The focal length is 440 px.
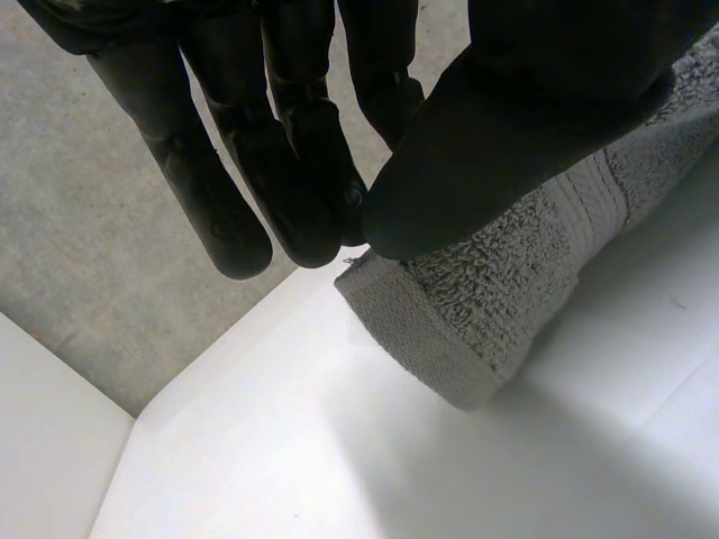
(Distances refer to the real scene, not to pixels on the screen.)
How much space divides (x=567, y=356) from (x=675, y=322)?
0.140ft

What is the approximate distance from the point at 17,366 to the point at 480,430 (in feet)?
1.844

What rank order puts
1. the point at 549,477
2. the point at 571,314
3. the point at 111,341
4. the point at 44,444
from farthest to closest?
the point at 111,341
the point at 44,444
the point at 571,314
the point at 549,477

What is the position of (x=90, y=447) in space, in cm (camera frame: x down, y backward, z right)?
(20.3, -50.8, -31.4)

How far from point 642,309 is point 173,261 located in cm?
57.6

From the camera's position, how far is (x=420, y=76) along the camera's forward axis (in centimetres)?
66.4

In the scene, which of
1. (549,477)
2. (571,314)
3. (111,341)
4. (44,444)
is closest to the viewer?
(549,477)

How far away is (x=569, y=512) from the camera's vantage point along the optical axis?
5.66 inches

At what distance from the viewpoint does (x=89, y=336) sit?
605mm

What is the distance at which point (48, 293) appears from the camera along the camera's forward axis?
1.903 feet

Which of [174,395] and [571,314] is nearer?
[571,314]

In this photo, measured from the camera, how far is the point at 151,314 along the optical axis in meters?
0.622

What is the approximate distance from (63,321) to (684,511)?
68.1cm

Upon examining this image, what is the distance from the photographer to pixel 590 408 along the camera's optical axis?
6.59 inches

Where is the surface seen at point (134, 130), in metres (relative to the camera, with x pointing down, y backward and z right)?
(-0.186, -0.571, -0.295)

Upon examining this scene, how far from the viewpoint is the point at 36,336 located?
586 mm

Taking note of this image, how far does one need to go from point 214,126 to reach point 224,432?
0.408m

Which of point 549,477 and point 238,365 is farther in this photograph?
point 238,365

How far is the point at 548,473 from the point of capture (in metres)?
0.158

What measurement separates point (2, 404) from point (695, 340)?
584mm

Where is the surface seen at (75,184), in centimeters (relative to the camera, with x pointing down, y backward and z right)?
(-11.4, -56.4, -36.7)

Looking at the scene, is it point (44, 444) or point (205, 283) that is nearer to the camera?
point (44, 444)

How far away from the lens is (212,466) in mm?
344
